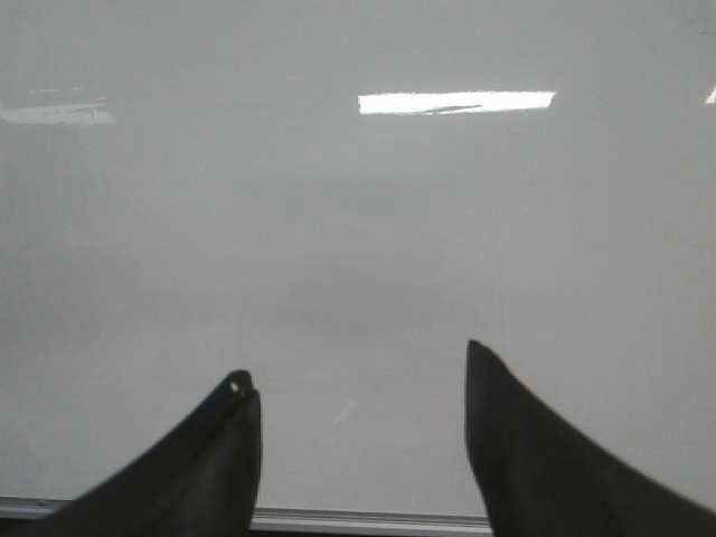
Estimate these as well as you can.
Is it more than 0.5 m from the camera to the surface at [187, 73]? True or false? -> false
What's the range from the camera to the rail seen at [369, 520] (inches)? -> 16.1 in
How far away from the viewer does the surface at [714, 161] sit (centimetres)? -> 34.2 cm
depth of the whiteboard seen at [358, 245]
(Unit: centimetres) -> 37.5 cm
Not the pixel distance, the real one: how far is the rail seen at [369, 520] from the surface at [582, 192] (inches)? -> 10.9 in
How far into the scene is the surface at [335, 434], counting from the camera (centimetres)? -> 40.3 cm
